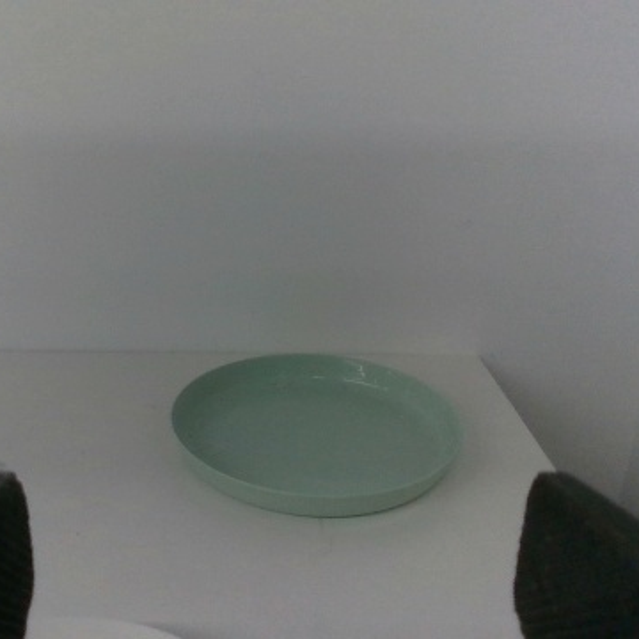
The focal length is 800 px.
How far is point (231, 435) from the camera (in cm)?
54.1
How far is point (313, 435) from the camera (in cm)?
54.5
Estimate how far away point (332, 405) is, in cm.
58.4
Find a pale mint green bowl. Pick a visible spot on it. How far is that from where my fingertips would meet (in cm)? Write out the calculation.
Where the fingertips would meet: pixel (277, 532), depth ≈ 11.9 cm
Pale mint green bowl: pixel (316, 433), depth ≈ 54.8 cm
Forward = object depth - fingertip depth = 54.8 - 11.9 = 42.9 cm
Right of the fingertips ≈ 5.1 cm
Down from the fingertips ≈ 4.7 cm
Straight-line distance = sqrt(forward^2 + right^2 + down^2) = sqrt(42.9^2 + 5.1^2 + 4.7^2) = 43.5 cm
